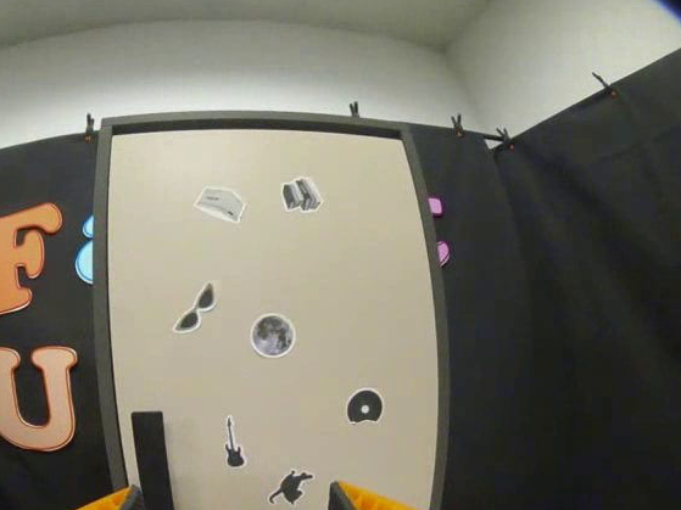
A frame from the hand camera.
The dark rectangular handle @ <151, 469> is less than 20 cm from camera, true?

no

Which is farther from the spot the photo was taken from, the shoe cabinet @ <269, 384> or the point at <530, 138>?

the point at <530, 138>

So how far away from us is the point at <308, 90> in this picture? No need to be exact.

approximately 128 cm

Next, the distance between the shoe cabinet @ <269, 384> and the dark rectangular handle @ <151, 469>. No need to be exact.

approximately 15 cm

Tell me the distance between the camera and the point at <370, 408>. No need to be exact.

approximately 38 cm

